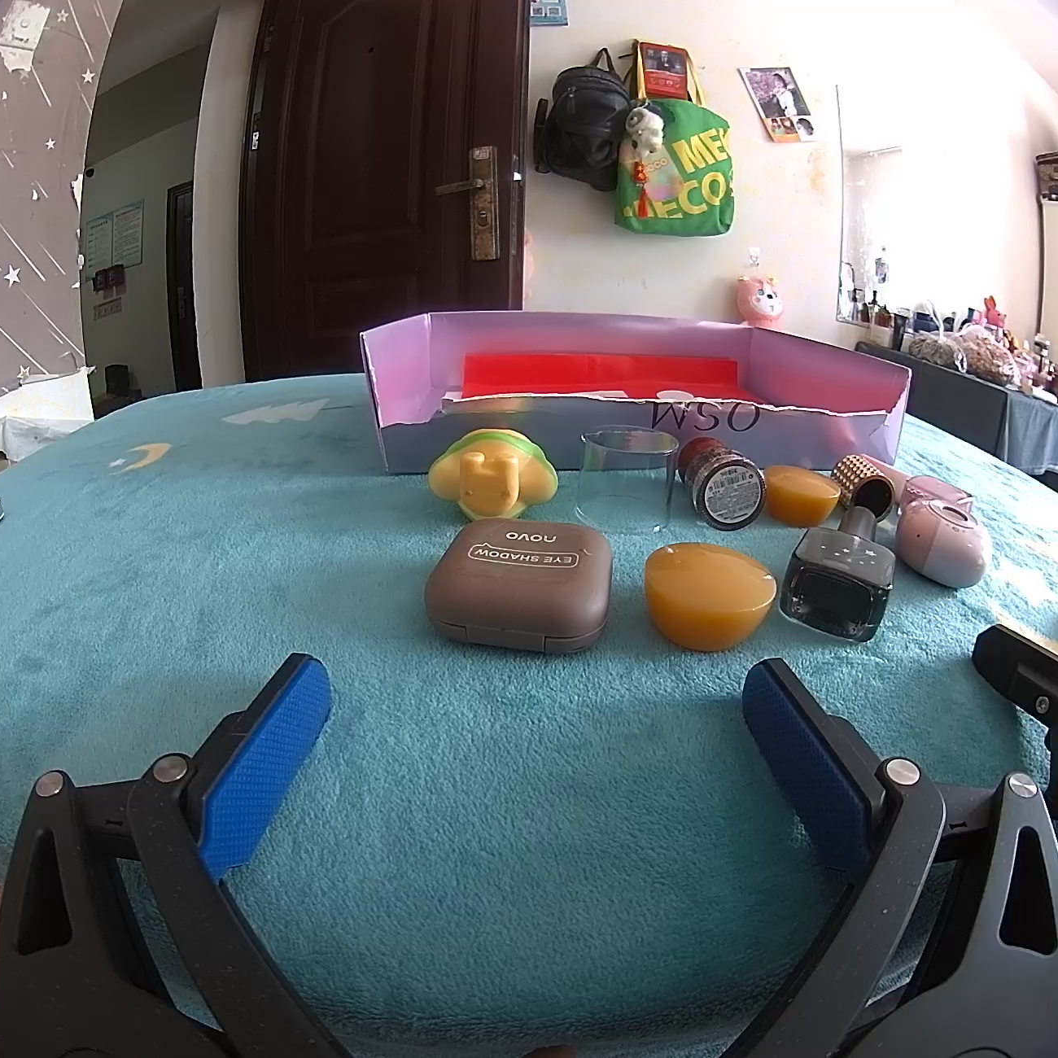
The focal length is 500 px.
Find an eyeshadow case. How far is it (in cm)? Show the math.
Pixel: (522, 585)
Edges: (428, 578), (608, 592)
Size in the image = sqrt((608 - 428)^2 + (592 - 578)^2) = 181 px
Real size ≈ 4.6 cm
Distance = focal length * real size / size in the image = 500 * 4.6 / 181 = 12.7 cm
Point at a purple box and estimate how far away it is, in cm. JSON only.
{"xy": [824, 398], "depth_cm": 32.7}
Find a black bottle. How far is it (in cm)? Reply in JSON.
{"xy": [838, 578], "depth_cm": 12.2}
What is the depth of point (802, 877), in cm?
6.3
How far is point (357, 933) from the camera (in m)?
0.056
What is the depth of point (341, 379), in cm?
48.6
